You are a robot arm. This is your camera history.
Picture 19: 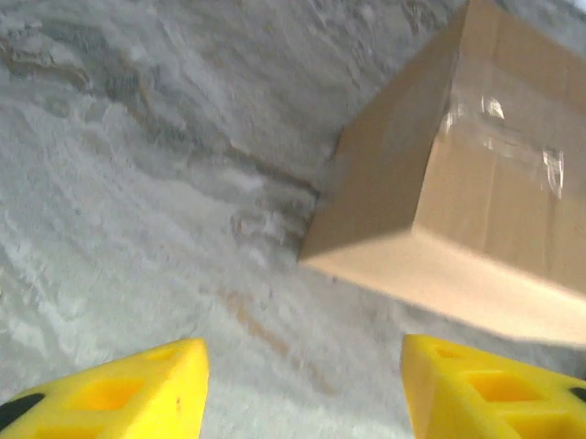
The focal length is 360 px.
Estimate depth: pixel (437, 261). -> Approximately 17.4 cm
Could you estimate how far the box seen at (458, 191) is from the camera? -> Approximately 15.5 cm
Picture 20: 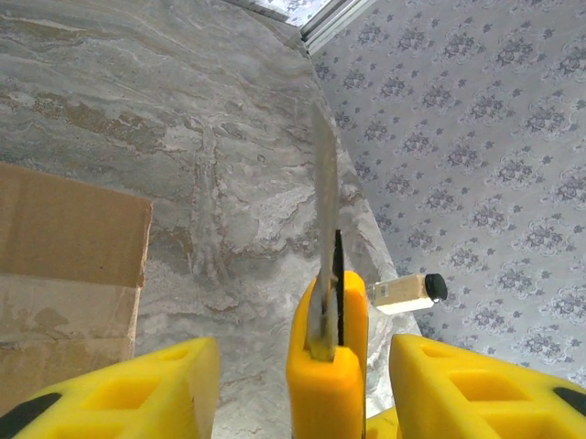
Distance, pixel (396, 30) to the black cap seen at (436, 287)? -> Approximately 47.1 cm
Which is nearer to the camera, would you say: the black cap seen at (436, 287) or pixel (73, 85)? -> Pixel (73, 85)
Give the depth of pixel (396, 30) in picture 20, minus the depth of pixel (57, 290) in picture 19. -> 41.8 cm
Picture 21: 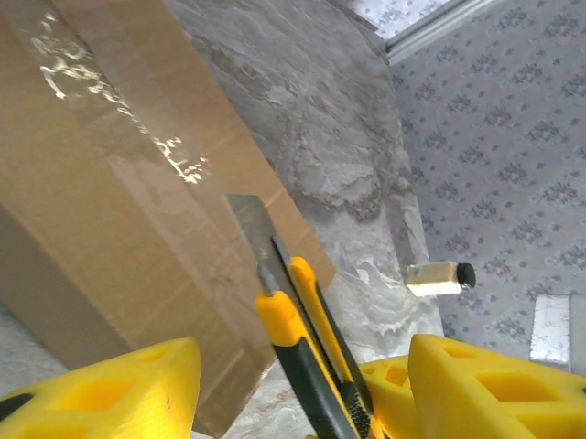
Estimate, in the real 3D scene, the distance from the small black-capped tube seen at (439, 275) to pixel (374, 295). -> Approximately 12.0 cm
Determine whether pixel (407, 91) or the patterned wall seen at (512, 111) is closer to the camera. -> The patterned wall seen at (512, 111)
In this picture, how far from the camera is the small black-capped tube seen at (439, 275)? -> Approximately 58.7 cm
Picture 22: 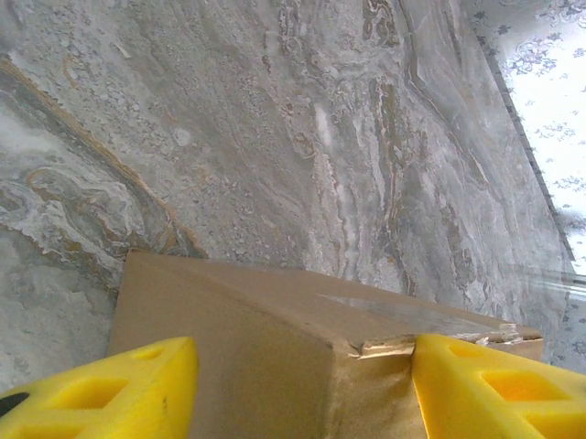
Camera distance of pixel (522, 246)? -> Approximately 54.2 cm
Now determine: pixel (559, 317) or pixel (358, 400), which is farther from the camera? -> Pixel (559, 317)
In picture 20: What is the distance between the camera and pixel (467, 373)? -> Approximately 6.9 cm
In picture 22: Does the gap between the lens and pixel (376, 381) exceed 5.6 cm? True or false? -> True
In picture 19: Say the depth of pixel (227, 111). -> Approximately 30.6 cm
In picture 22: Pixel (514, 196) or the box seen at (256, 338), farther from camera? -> Pixel (514, 196)
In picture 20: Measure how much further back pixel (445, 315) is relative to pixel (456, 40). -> Approximately 9.1 cm
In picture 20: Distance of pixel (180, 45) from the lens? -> Approximately 45.9 cm
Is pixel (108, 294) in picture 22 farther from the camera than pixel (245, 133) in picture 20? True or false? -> False
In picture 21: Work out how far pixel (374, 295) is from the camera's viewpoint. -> Approximately 56.2 cm
